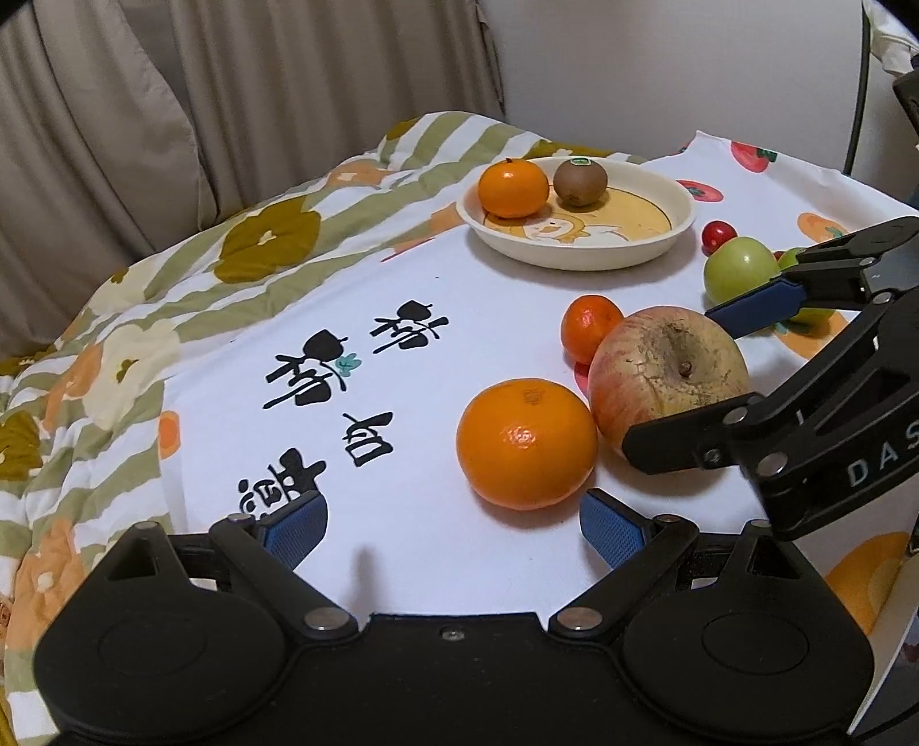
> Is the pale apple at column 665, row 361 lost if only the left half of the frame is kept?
yes
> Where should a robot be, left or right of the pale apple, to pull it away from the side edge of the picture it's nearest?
left
